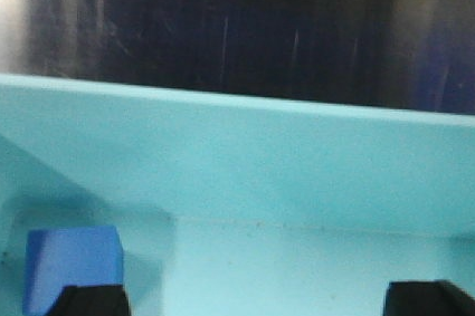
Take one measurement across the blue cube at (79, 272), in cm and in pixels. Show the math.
Real size ≈ 3.8 cm
Edge pixels: (25, 276), (122, 270)
Size in pixels = sqrt((122 - 25)^2 + (276 - 270)^2) = 97 px
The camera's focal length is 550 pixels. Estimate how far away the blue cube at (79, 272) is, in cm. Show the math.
Distance from the camera = focal length * real size / size in pixels = 550 * 3.8 / 97 = 21.5 cm
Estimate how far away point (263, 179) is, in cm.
24.1
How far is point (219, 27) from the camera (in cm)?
34.2
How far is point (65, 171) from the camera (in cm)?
24.0
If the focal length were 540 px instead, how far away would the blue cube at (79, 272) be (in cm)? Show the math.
Distance from the camera = focal length * real size / size in pixels = 540 * 3.8 / 97 = 21.2 cm
